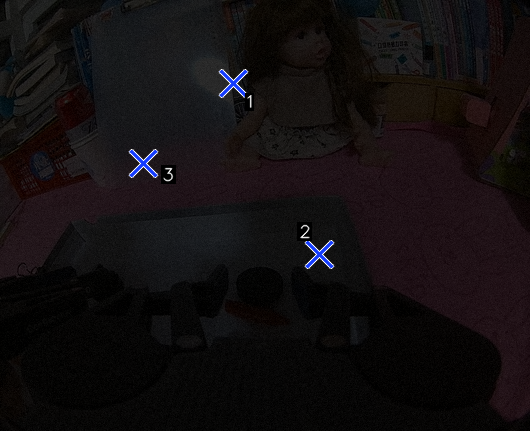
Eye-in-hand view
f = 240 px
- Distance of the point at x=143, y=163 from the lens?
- The image puts the point at x=143, y=163 at a depth of 34.2 cm.
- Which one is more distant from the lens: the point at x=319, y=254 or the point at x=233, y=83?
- Of the pair the point at x=319, y=254 and the point at x=233, y=83, the one farther out is the point at x=233, y=83.
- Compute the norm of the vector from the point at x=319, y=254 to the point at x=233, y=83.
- The Euclidean distance from the point at x=319, y=254 to the point at x=233, y=83 measures 27.2 cm.
